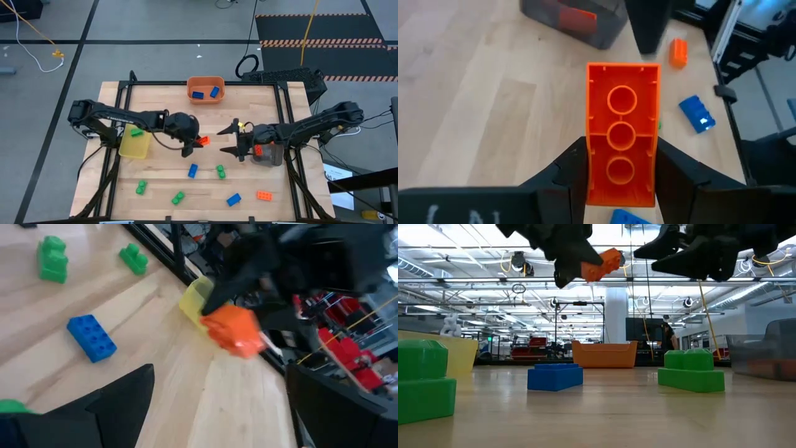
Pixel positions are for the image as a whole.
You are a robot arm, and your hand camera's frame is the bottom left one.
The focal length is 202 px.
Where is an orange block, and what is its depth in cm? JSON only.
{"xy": [235, 331], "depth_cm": 14.4}
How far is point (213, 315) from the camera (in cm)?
16.4
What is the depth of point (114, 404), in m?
0.067
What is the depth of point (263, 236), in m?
0.165
